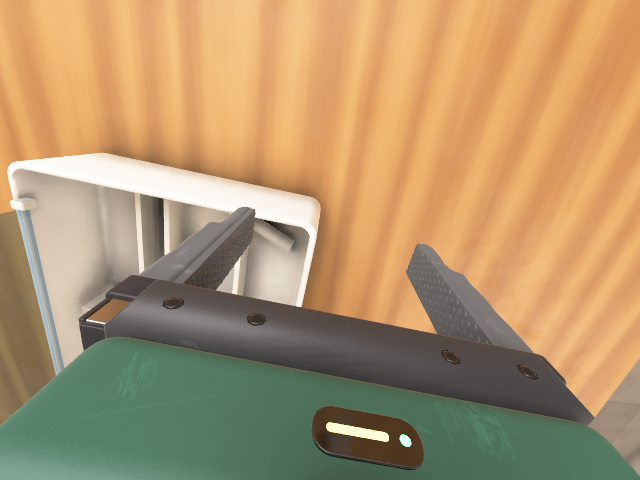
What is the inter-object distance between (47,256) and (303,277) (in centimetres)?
25.4

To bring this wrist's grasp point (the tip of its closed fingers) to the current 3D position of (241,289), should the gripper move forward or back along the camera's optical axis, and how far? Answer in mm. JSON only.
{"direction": "forward", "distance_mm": 154}

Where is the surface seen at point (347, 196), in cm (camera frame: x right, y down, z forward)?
(3.2, -5.0, 31.1)

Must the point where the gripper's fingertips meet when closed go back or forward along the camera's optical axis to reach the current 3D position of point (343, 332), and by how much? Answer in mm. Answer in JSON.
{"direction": "back", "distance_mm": 116}

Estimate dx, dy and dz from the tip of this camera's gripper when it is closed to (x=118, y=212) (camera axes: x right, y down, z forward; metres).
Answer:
(-0.250, -0.034, 0.135)

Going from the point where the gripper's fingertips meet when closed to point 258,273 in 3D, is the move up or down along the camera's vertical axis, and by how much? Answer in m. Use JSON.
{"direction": "down", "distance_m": 0.042}

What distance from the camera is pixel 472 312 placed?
0.373ft

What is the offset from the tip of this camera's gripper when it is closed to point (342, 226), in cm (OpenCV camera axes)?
(1.8, -1.8, 13.9)

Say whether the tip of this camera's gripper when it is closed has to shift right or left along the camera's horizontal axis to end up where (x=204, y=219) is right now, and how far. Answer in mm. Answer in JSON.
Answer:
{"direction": "left", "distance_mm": 146}

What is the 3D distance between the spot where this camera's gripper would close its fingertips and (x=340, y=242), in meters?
0.148

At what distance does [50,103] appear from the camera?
28.6 centimetres

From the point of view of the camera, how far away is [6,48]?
269mm

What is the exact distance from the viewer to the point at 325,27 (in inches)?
9.88

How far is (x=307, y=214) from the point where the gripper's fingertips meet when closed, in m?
0.068

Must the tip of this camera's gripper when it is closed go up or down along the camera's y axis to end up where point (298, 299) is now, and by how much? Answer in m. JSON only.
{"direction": "down", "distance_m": 0.055}

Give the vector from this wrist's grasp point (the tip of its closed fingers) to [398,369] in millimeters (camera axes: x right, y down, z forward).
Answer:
(9, 28, -124)

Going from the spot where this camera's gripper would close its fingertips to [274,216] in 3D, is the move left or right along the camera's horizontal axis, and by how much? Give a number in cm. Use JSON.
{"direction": "left", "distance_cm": 4.7}

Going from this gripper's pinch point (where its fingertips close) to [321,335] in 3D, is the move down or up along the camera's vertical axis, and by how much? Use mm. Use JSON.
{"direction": "down", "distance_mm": 22}

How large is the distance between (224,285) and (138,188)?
170 millimetres

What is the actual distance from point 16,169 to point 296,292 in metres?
0.283
